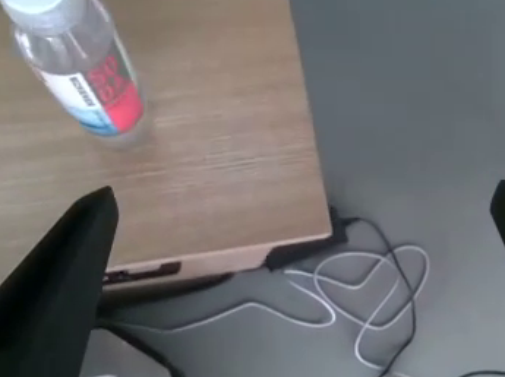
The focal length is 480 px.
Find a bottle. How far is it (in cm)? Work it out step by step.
Location: (72, 51)
Edge pixels: (28, 64), (114, 27)
Span in the image = √((114 − 28)² + (64 − 27)²) = 94 px
Real span ≈ 5.4 cm
Depth = focal length × real span / span in the image = 480 × 5.4 / 94 = 27.6 cm
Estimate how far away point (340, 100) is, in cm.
128.4
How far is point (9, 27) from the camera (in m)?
0.438
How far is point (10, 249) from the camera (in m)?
0.407
